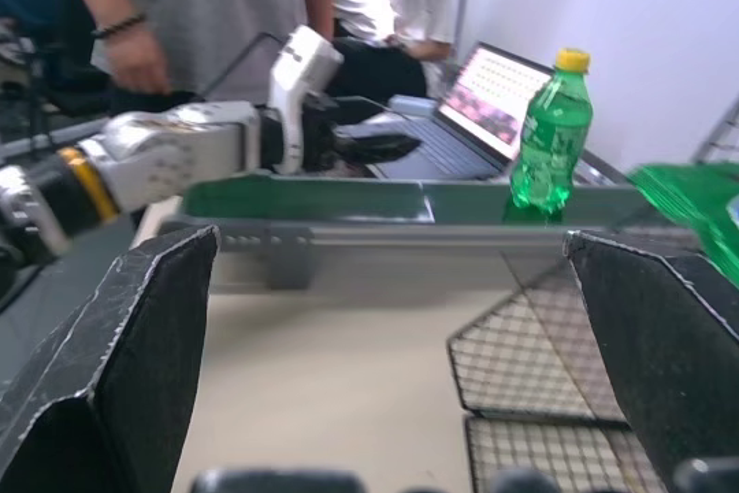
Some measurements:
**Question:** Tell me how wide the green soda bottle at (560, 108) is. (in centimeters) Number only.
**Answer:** 5.5

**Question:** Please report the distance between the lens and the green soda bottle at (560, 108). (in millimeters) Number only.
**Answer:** 496

